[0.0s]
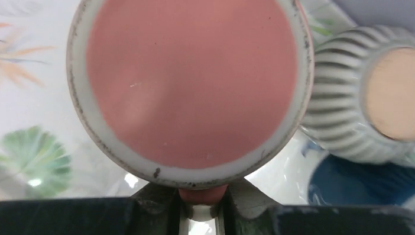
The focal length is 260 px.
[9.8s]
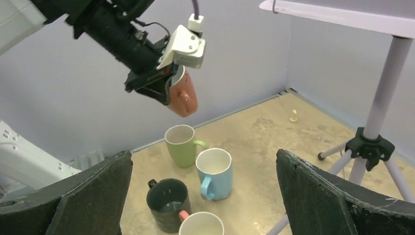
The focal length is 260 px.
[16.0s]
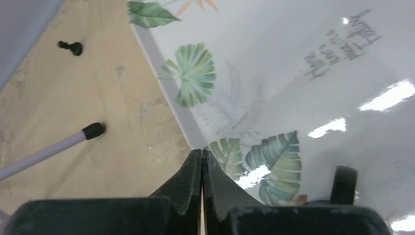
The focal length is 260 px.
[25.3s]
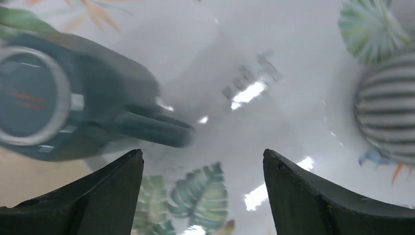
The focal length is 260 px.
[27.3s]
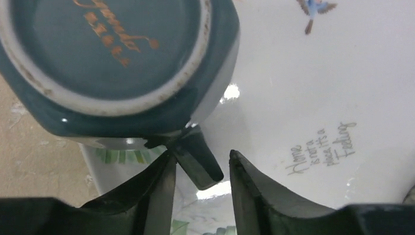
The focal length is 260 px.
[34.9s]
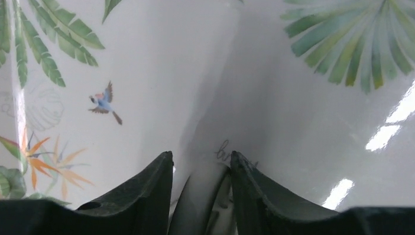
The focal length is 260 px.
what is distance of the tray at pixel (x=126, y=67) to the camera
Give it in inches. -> About 6.7 inches.
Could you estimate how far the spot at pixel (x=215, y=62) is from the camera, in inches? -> About 5.8 inches.
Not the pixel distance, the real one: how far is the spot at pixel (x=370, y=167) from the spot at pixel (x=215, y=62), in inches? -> About 4.0 inches.
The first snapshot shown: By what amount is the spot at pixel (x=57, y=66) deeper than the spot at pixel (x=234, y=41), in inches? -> About 5.9 inches.
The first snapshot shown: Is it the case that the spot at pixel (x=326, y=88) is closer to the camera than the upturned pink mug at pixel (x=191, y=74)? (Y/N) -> N.
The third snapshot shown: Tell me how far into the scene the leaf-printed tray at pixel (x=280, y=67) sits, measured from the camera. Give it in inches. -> About 9.1 inches.
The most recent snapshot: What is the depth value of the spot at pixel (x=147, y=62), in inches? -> About 6.4 inches.
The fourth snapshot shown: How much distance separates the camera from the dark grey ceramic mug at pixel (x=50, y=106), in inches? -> About 4.7 inches.
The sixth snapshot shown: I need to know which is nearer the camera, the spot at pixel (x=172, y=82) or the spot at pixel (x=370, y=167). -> The spot at pixel (x=370, y=167).
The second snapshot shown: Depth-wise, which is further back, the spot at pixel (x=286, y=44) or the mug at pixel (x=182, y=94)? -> The spot at pixel (x=286, y=44).
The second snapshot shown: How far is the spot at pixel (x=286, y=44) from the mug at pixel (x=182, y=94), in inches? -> About 23.7 inches.
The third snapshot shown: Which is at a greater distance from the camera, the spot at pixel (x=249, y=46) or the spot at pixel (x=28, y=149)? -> The spot at pixel (x=28, y=149).
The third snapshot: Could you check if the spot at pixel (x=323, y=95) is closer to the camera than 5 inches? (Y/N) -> N.
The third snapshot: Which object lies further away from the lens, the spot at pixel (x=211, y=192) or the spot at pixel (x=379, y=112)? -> The spot at pixel (x=379, y=112).
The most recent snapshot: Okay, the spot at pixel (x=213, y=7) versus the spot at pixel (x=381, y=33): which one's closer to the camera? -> The spot at pixel (x=381, y=33).
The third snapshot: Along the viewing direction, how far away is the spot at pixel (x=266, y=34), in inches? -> About 9.4 inches.
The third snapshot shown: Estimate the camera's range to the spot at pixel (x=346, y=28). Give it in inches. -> About 8.0 inches.
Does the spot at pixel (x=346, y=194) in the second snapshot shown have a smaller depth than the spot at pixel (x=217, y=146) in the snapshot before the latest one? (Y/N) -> Y.
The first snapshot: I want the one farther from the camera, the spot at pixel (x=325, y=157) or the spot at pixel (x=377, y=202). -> The spot at pixel (x=325, y=157).
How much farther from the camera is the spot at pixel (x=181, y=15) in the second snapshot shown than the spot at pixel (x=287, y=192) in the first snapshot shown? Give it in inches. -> 19.0 inches.
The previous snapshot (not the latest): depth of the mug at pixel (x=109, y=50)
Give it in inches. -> About 3.1 inches.
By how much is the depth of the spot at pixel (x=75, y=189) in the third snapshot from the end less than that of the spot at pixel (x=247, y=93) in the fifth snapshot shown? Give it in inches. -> 3.8 inches.
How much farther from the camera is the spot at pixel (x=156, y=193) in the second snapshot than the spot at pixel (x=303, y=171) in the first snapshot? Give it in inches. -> 13.2 inches.
